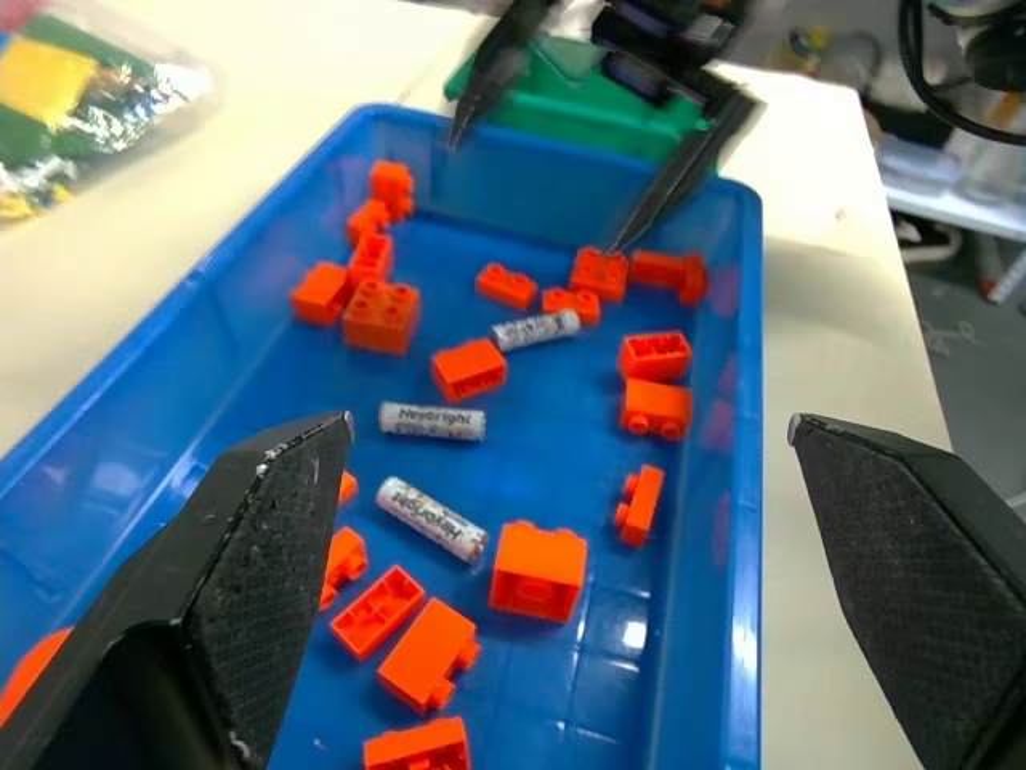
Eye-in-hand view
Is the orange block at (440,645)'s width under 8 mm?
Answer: No
